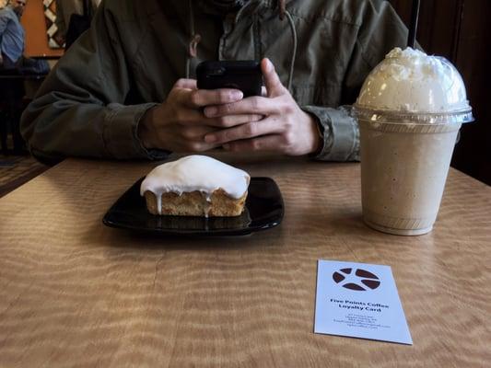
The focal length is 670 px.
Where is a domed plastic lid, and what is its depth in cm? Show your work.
Location: (415, 89)
Endpoints: (363, 84), (466, 95)
Apparent size = √((466 − 363)² + (95 − 84)²) = 104 px
Real size ≈ 8.1 cm
Distance from the camera = focal length × real size / apparent size = 670 × 8.1 / 104 = 52.2 cm
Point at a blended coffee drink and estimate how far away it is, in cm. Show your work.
Location: (407, 138)
Endpoints: (396, 234), (420, 51)
Apparent size = √((420 − 396)² + (234 − 51)²) = 185 px
Real size ≈ 14.6 cm
Distance from the camera = focal length × real size / apparent size = 670 × 14.6 / 185 = 52.9 cm
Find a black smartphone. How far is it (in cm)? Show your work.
Location: (230, 75)
Endpoints: (196, 73), (262, 78)
Apparent size = √((262 − 196)² + (78 − 73)²) = 66 px
Real size ≈ 6.2 cm
Distance from the camera = focal length × real size / apparent size = 670 × 6.2 / 66 = 62.9 cm
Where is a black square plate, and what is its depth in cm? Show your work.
Location: (239, 225)
Endpoints: (102, 220), (283, 209)
Apparent size = √((283 − 102)² + (220 − 209)²) = 181 px
Real size ≈ 15.1 cm
Distance from the camera = focal length × real size / apparent size = 670 × 15.1 / 181 = 55.9 cm
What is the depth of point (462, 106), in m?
0.525
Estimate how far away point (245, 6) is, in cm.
85.5
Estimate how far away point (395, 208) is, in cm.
54.7
